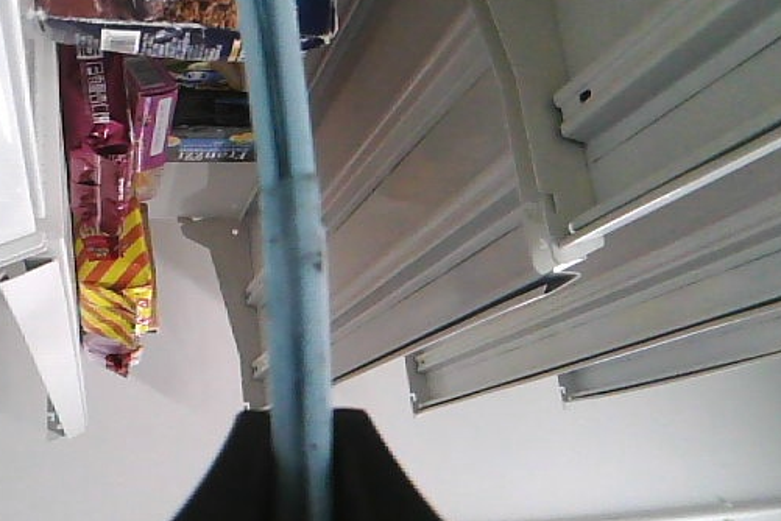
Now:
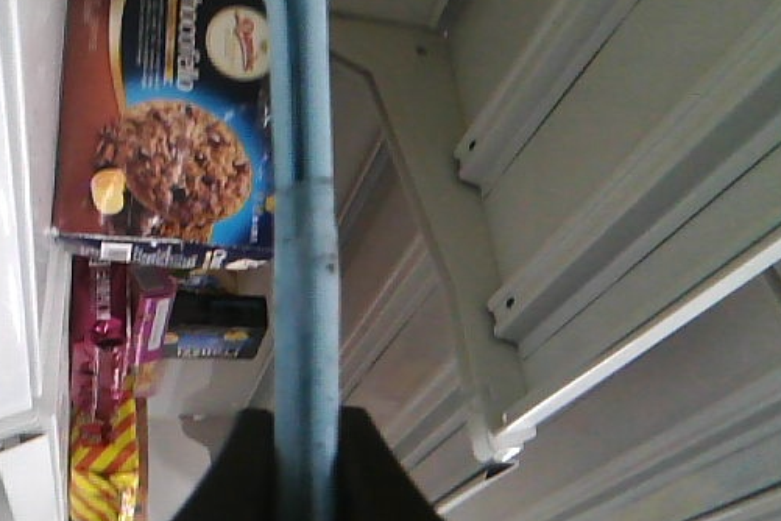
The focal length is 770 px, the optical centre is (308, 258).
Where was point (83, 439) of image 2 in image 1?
[89, 251]
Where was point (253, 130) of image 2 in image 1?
out of view
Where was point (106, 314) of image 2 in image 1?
[105, 117]
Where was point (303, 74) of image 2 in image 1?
moved
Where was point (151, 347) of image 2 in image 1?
[154, 152]
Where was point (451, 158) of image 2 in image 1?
out of view
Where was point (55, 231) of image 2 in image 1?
[42, 13]
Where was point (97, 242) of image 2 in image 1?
[96, 28]
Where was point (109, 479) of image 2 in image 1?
[122, 293]
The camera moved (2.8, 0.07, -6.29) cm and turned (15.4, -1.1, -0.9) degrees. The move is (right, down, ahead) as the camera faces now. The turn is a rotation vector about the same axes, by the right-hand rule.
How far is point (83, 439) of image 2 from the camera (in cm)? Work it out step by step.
Same point in image 1: (89, 251)
Lens distortion: small
Without the rotation = (89, 251) rotated by (-15.4, 1.1, 0.9) degrees = (96, 459)
Shift in y = 459 - 439 = 20 px
Pixels from centre = 459 - 258 = 201 px
Depth = (focal length * move down - pixels from centre * move ahead) / shift = (770 * 0.07 - 201 * (-6.29)) / 20 = (53.9 - (-1264.29)) / 20 = 1318.19 / 20 = 65.9 cm
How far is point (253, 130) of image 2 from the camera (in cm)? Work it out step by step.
Same point in image 1: out of view, so can't triangulate
Depth: about 40.2 cm
